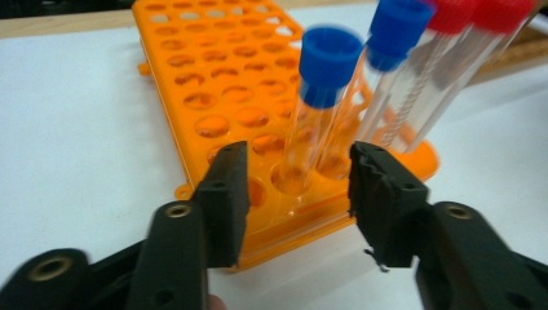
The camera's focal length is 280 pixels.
- depth of point (102, 199) (centimeters): 16.5
- camera range to point (455, 76) (centimeters): 10.8
- camera-to-point (166, 217) distance (centimeters): 6.8
- point (496, 21) camera depth (centimeters): 9.0
- deeper object, point (248, 14) vs point (388, 113): point (248, 14)
- point (149, 61) depth from viewpoint (centimeters): 18.9
- Euclidean point (388, 113)–point (166, 217) (centimeters): 9.4
